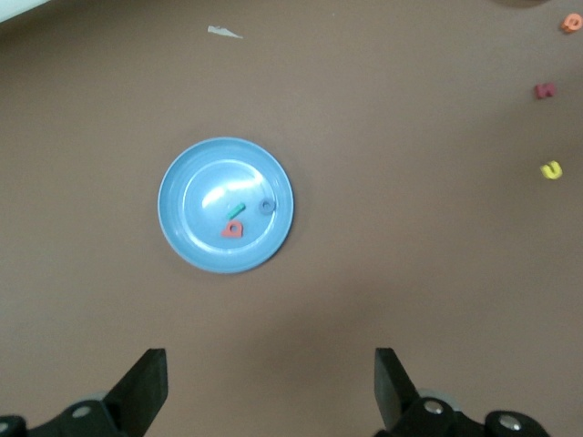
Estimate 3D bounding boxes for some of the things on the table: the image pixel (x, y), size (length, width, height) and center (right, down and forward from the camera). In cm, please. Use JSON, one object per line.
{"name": "blue plate", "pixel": [226, 205], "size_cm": [19.6, 19.3, 1.7], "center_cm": [-9.8, -1.8, 53.3]}

